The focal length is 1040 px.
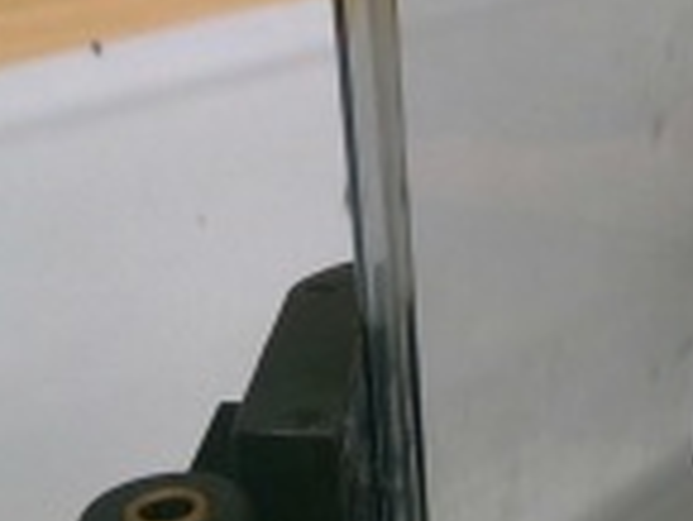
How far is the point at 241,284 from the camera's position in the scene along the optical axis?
218 mm

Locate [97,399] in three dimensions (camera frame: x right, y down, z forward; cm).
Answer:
(-4.4, 2.5, 19.2)

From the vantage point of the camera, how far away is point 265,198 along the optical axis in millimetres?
236

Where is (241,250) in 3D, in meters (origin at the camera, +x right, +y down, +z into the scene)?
(-0.022, -0.002, 0.224)

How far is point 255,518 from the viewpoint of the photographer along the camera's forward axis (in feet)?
0.25

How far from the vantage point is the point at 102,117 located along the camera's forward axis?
0.24 meters

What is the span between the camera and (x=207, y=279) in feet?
0.71

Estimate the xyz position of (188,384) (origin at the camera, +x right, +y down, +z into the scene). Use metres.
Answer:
(-0.029, 0.024, 0.198)

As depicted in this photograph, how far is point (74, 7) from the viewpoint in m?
0.30

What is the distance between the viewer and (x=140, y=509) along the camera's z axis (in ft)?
0.24

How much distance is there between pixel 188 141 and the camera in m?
0.24

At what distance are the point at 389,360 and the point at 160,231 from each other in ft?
0.46

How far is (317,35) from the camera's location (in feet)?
0.93

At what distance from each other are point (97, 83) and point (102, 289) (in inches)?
2.43

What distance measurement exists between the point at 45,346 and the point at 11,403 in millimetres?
14
